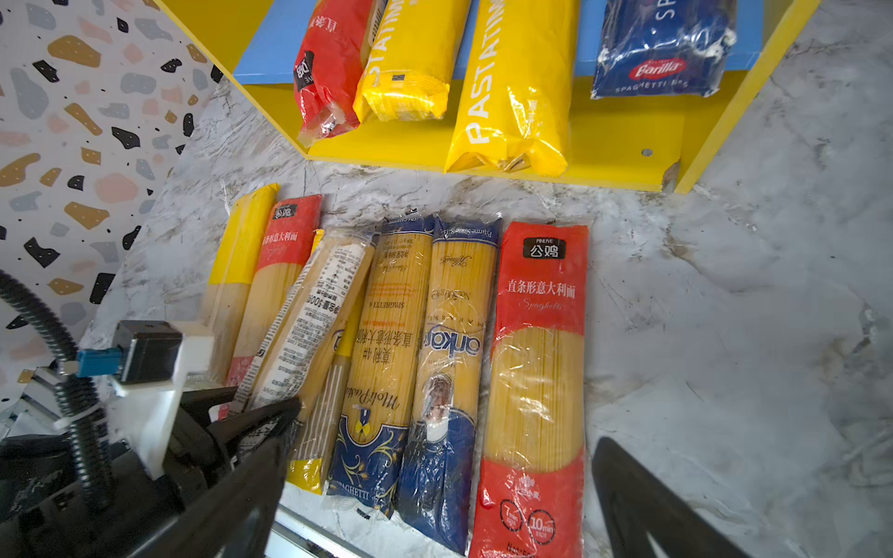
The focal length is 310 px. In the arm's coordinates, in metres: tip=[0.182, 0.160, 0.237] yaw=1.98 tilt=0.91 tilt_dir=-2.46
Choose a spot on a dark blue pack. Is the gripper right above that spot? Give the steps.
Dark blue pack: at (668, 41)
Spot straight below the gripper: (510, 430)
Offset right in the image ≈ 0.118 m
Offset up in the image ≈ 0.184 m
Image right, in the arm's axes = (cos(yaw), sin(yaw)) = (cos(1.98), sin(1.98)) = (-0.398, 0.917)
Image up, in the arm's axes = (-sin(yaw), cos(yaw)) = (-0.917, -0.398)
Move = offset right × image right + offset up × image up = 0.118 × (-0.398, 0.917) + 0.184 × (-0.917, -0.398) = (-0.216, 0.035) m
Goal = tip + move = (0.182, 0.160) + (-0.216, 0.035) = (-0.034, 0.195) m
Distance to move = √((-0.216)² + 0.035²) = 0.219 m
Lined up (within 0.02 m)? 0.219 ≥ 0.02, so no
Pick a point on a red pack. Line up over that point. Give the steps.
Red pack: at (330, 64)
Spot straight below the gripper: (510, 430)
Offset right in the image ≈ -0.104 m
Offset up in the image ≈ 0.259 m
Image right, in the arm's axes = (cos(yaw), sin(yaw)) = (cos(1.98), sin(1.98)) = (-0.398, 0.917)
Image up, in the arm's axes = (-sin(yaw), cos(yaw)) = (-0.917, -0.398)
Move = offset right × image right + offset up × image up = -0.104 × (-0.398, 0.917) + 0.259 × (-0.917, -0.398) = (-0.196, -0.198) m
Goal = tip + move = (0.182, 0.160) + (-0.196, -0.198) = (-0.014, -0.038) m
Distance to move = √((-0.196)² + (-0.198)²) = 0.279 m
Lined up before moving (within 0.02 m)? 0.279 ≥ 0.02, so no
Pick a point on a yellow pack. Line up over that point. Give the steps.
Yellow pack: at (513, 122)
Spot straight below the gripper: (510, 430)
Offset right in the image ≈ 0.033 m
Offset up in the image ≈ 0.167 m
Image right, in the arm's axes = (cos(yaw), sin(yaw)) = (cos(1.98), sin(1.98)) = (-0.398, 0.917)
Image up, in the arm's axes = (-sin(yaw), cos(yaw)) = (-0.917, -0.398)
Move = offset right × image right + offset up × image up = 0.033 × (-0.398, 0.917) + 0.167 × (-0.917, -0.398) = (-0.166, -0.036) m
Goal = tip + move = (0.182, 0.160) + (-0.166, -0.036) = (0.016, 0.124) m
Distance to move = √((-0.166)² + (-0.036)²) = 0.170 m
Lined up before moving (within 0.02 m)? 0.170 ≥ 0.02, so no
